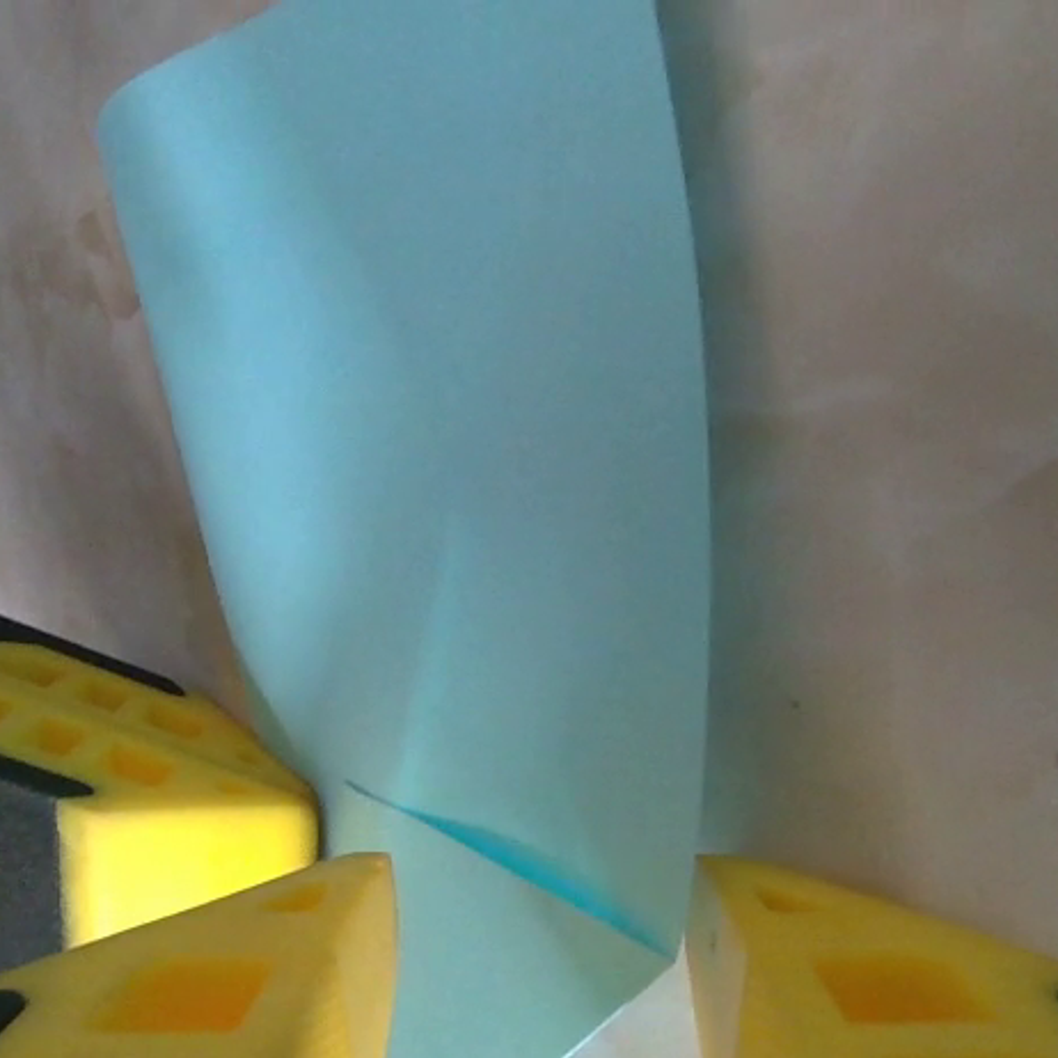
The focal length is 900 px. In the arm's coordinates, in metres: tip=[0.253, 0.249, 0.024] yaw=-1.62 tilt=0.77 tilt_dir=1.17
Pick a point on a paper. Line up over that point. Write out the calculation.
Paper: pixel (447, 413)
Where the gripper would land: (610, 858)
Gap right in the image ≈ -0.023 m
Gap up in the image ≈ 0.049 m
Image right, in the arm's axes = (cos(yaw), sin(yaw)) = (cos(-1.62), sin(-1.62)) = (-0.049, -0.999)
Image up, in the arm's axes = (-sin(yaw), cos(yaw)) = (0.999, -0.049)
Move = gap right × image right + gap up × image up = -0.023 × (-0.049, -0.999) + 0.049 × (0.999, -0.049) = (0.050, 0.021) m
Target = tip + move = (0.253, 0.249) + (0.050, 0.021) = (0.303, 0.270) m
Length of the move = √(0.050² + 0.021²) = 0.054 m
Lined up before the move (within 0.02 m)? 0.054 ≥ 0.02, so no
